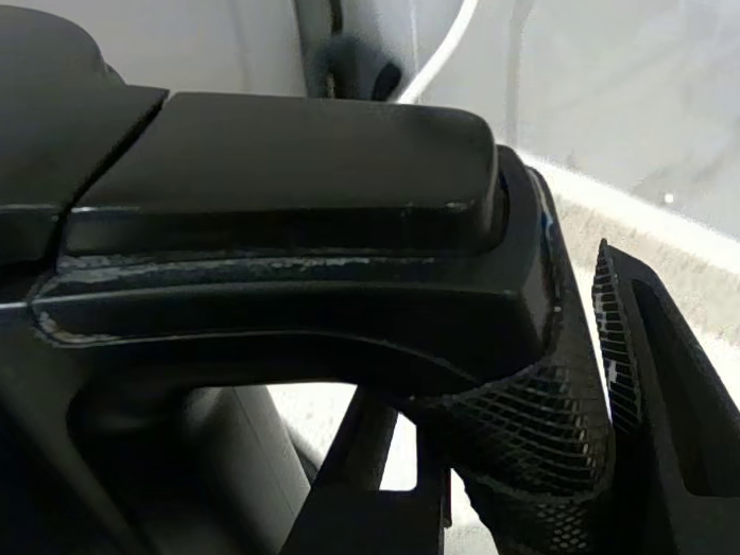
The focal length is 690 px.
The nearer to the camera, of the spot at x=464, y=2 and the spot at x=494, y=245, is the spot at x=494, y=245.
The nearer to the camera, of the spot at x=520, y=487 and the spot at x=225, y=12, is the spot at x=520, y=487.
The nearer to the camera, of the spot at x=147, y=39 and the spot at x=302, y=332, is the spot at x=302, y=332.
